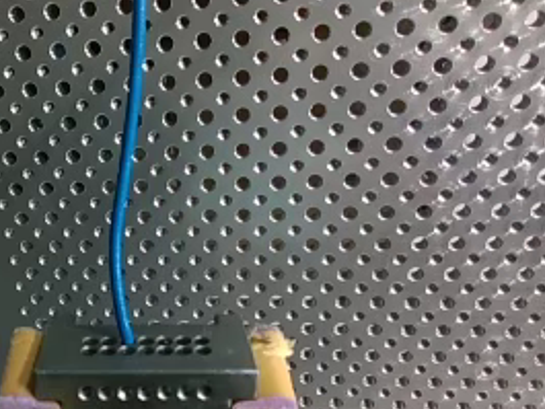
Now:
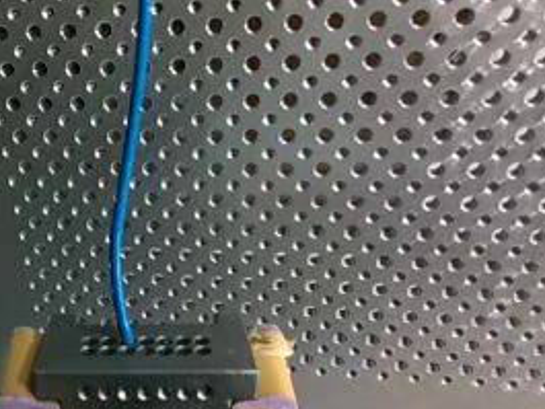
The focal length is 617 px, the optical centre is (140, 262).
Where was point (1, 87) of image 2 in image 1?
[3, 174]
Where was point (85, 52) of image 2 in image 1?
[85, 142]
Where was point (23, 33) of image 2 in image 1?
[26, 125]
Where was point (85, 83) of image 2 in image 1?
[85, 169]
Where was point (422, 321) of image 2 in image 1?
[415, 385]
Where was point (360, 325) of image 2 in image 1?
[356, 390]
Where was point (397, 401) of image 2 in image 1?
out of view
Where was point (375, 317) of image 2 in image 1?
[369, 382]
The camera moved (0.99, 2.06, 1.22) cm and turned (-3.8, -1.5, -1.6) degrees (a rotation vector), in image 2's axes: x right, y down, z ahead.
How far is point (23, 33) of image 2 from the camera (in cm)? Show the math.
In image 1: (26, 125)
Lens distortion: small
Without the rotation = (26, 125) rotated by (3.8, 1.5, 1.6) degrees = (45, 79)
Parallax in y = 79 - 33 = 46 px
Pixels from centre = 79 - 262 = -183 px
Depth = (focal length * move down - pixels from centre * move ahead) / parallax = (617 * 2.06 - (-183) * 1.22) / 46 = (1271.02 - (-223.26)) / 46 = 1494.28 / 46 = 32.5 cm
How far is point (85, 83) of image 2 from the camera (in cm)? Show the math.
In image 1: (85, 169)
Lens distortion: small
Without the rotation = (85, 169) rotated by (3.8, 1.5, 1.6) degrees = (104, 126)
Parallax in y = 126 - 83 = 43 px
Pixels from centre = 126 - 262 = -136 px
Depth = (focal length * move down - pixels from centre * move ahead) / parallax = (617 * 2.06 - (-136) * 1.22) / 43 = (1271.02 - (-165.92)) / 43 = 1436.94 / 43 = 33.4 cm
